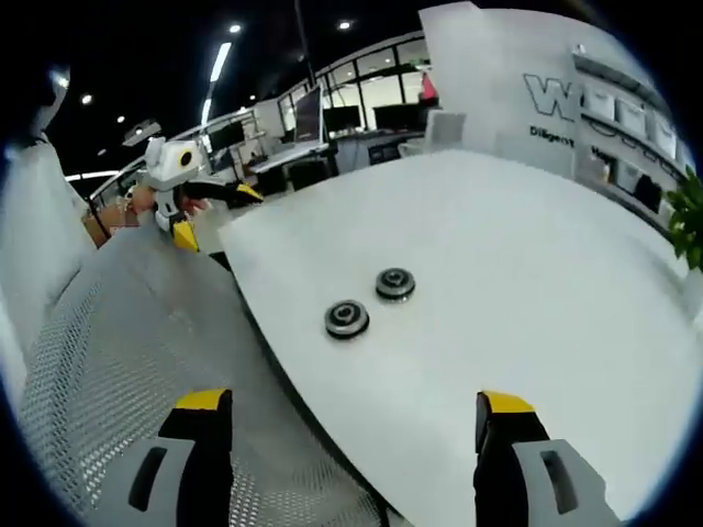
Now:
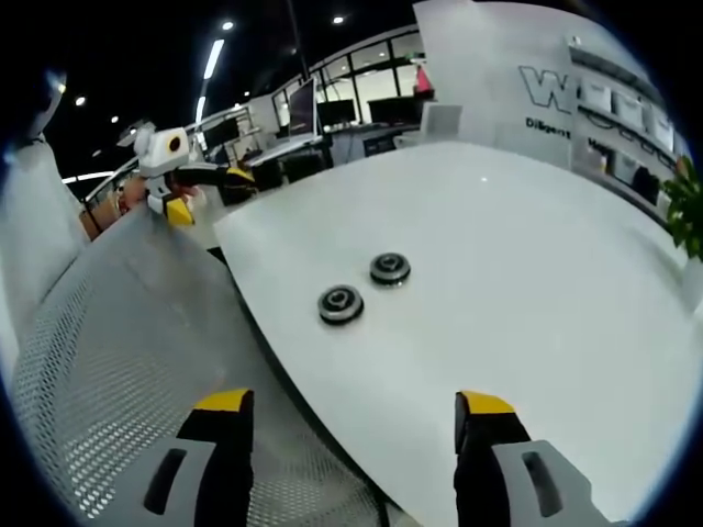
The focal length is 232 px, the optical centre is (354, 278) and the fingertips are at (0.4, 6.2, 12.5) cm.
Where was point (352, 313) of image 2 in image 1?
[358, 328]
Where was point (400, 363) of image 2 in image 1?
[405, 377]
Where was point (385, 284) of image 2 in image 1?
[390, 299]
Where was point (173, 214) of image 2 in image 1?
[178, 237]
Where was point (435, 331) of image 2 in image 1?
[440, 345]
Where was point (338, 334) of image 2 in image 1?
[345, 348]
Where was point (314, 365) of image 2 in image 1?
[320, 377]
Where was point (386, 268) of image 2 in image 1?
[391, 283]
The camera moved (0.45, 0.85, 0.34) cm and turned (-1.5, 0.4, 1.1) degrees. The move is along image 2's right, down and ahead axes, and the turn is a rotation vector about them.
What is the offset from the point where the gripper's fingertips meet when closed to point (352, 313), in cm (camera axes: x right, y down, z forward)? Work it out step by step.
Match in image 1: (358, 328)
Lens distortion: small
With the camera's turn undone = (358, 328) rotated by (1.5, -0.4, -1.1) degrees = (357, 322)
Shift in y = 322 - 313 = 9 px, too small to triangulate
Estimated depth: about 20.9 cm
Right of the camera = (x - centre x) * depth / focal length = (352 - 354) * 20.9 / 232 = -0.2 cm
Down from the camera = (y - centre y) * depth / focal length = (313 - 278) * 20.9 / 232 = 3.2 cm
Offset = (right, down, depth) - fingertips = (-0.2, 3.2, 20.9) - (0.4, 6.2, 12.5) = (-0.6, -3.0, 8.4) cm
Between the fingers? no
